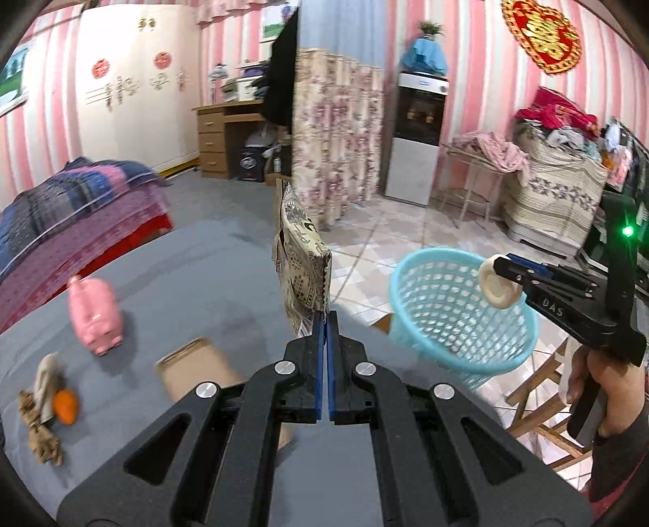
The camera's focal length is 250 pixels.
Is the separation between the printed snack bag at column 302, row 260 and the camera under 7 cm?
No

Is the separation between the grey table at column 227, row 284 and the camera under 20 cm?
No

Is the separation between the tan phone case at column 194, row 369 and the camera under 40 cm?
Yes

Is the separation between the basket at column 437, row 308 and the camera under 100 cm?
Yes

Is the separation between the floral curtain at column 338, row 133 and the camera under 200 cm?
Yes

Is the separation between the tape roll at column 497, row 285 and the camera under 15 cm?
No

